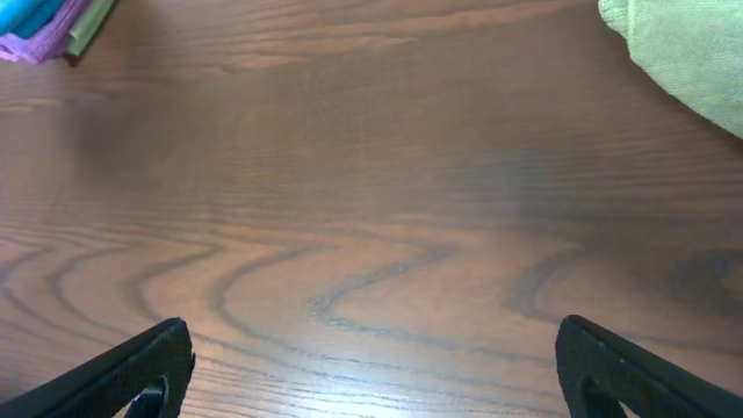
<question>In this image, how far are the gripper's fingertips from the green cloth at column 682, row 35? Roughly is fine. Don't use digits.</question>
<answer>eleven inches</answer>
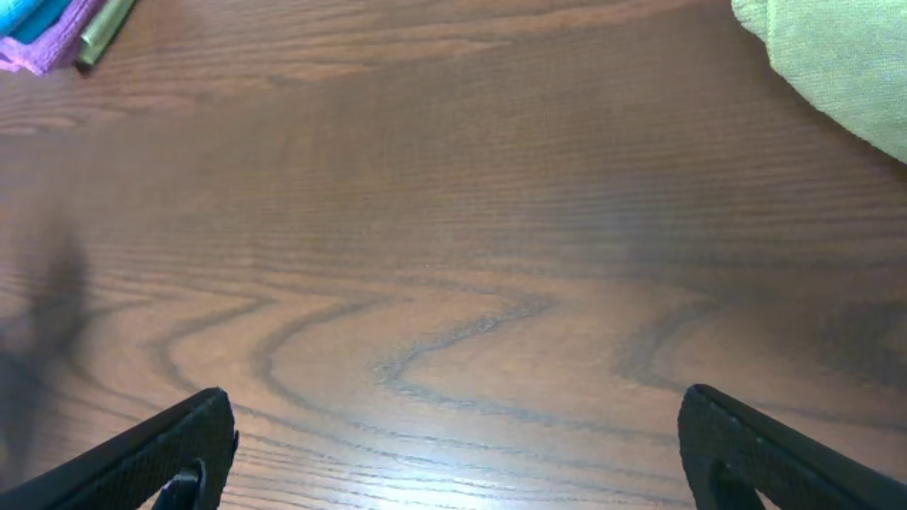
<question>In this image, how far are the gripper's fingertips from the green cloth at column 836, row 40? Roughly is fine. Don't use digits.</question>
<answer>eleven inches</answer>
